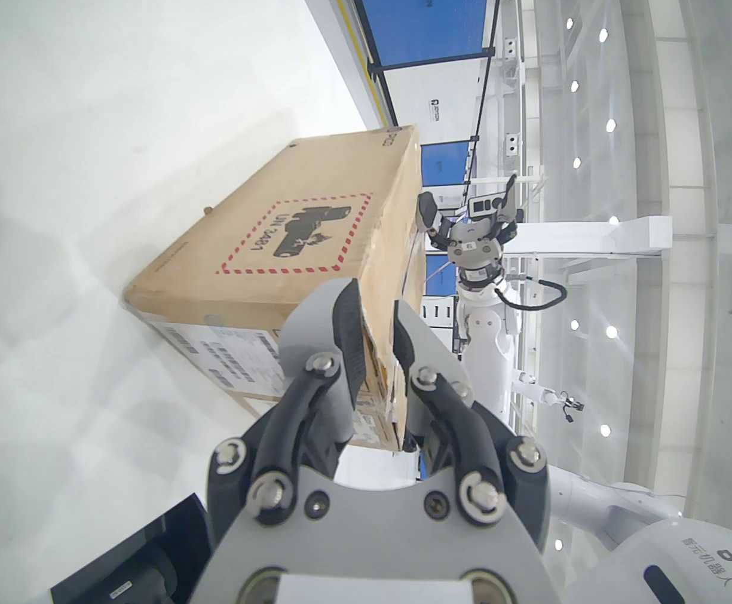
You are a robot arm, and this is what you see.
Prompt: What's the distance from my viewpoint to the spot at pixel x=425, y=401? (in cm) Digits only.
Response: 8.3

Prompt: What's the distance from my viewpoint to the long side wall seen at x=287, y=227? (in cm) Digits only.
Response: 19.5

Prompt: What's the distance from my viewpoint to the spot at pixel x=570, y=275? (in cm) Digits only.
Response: 608.7

